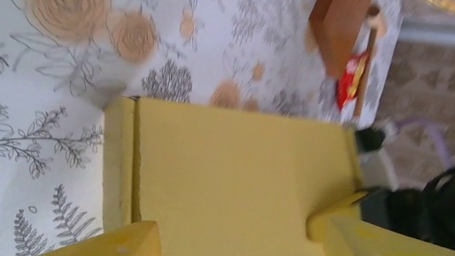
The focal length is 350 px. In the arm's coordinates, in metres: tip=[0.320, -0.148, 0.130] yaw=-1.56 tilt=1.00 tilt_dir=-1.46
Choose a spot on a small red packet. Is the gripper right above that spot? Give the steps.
Small red packet: pixel (348, 86)
Where the gripper would land: (24, 139)
Offset right in the picture ≈ 0.421 m
Offset up in the picture ≈ -0.086 m (measured parallel to the ground, though from here the point appears above the landing spot)
Picture right, in the arm's axes = (cos(yaw), sin(yaw)) = (cos(-1.56), sin(-1.56)) = (0.011, -1.000)
Picture up, in the arm's axes = (-sin(yaw), cos(yaw)) = (1.000, 0.011)
Move = offset right × picture right + offset up × picture up = 0.421 × (0.011, -1.000) + (-0.086) × (1.000, 0.011) = (-0.081, -0.422) m
Target = tip + move = (0.320, -0.148) + (-0.081, -0.422) = (0.239, -0.570) m
Length of the move = √((-0.081)² + (-0.422)²) = 0.430 m
Lined up (within 0.02 m)? 0.430 ≥ 0.02, so no
